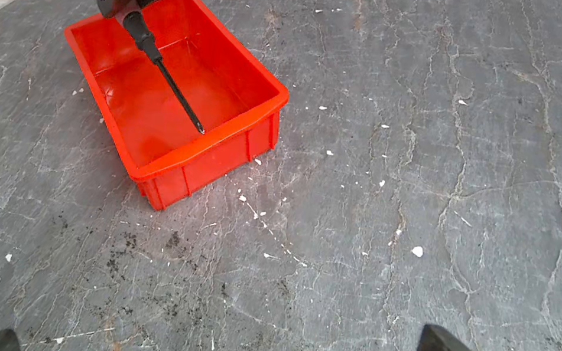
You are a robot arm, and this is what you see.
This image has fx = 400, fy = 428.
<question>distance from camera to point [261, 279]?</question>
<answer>approx. 29.0 centimetres</answer>
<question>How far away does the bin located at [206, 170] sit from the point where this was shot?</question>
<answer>approx. 31.2 centimetres</answer>
